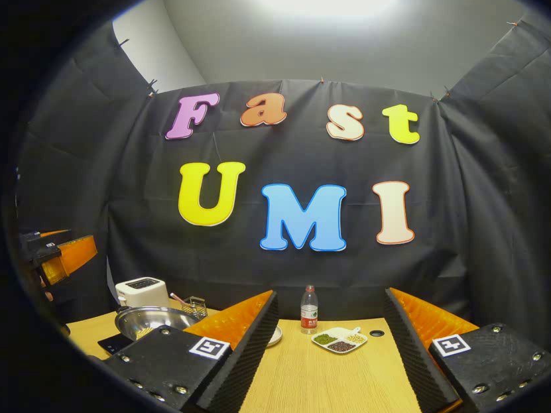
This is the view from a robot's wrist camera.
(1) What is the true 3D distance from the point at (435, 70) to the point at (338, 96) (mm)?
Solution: 1621
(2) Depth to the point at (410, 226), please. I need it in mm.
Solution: 745
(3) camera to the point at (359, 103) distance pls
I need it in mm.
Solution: 962
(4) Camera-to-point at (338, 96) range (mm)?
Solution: 995
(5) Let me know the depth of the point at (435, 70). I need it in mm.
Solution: 1323
